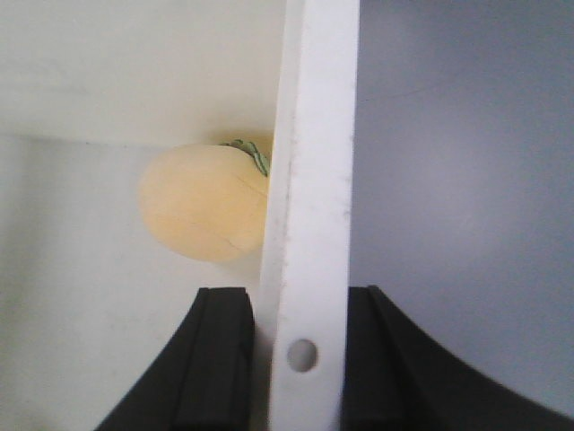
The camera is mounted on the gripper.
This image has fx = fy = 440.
Prompt: How distant is the surface at (49, 158) from the surface at (70, 266)? Use mm. No need to be exact. Reply in plain English.
Response: Straight-line distance, the surface at (70, 266) to the surface at (49, 158): 88 mm.

Prompt: Work out how far the surface at (21, 123) is from the surface at (170, 162). Use mm. No need to be exact. Use a full sentence.
Response: In the real scene, the surface at (21, 123) and the surface at (170, 162) are separated by 139 mm, point to point.

Prompt: Let me check the distance from the surface at (53, 167) to the surface at (56, 375). Use mm. No need to be exact. Use a full sentence.
Response: The distance from the surface at (53, 167) to the surface at (56, 375) is 155 mm.

Prompt: distance from camera to the surface at (21, 123)? Use mm. No need to be exact. Use a full sentence.
Response: The camera sees the surface at (21, 123) at a depth of 330 mm.

Prompt: Say whether the surface at (170, 37) is located less than 100 mm from the camera that shot this. Return a boolean.
Response: False

